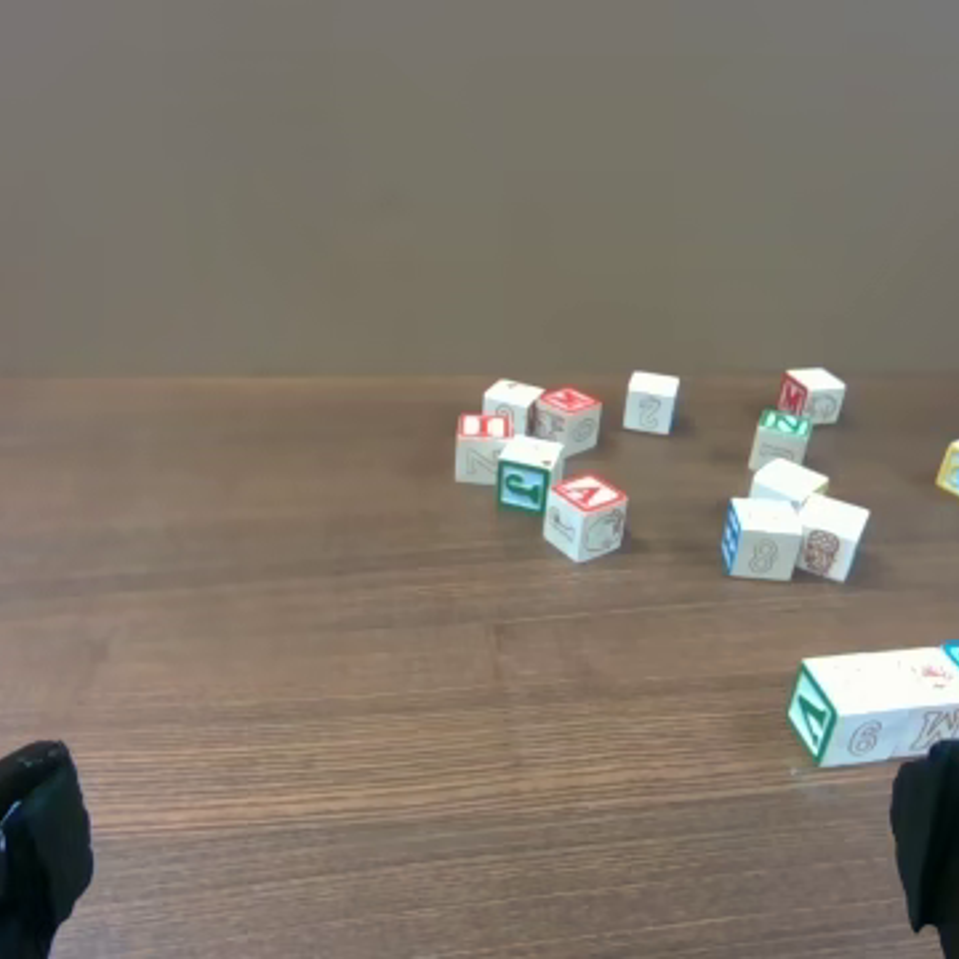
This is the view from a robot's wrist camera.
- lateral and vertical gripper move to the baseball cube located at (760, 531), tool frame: 12.2 centimetres right, 13.1 centimetres down
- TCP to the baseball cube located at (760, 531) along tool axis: 29.0 centimetres
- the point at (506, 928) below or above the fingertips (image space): below
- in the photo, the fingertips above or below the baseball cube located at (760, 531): below
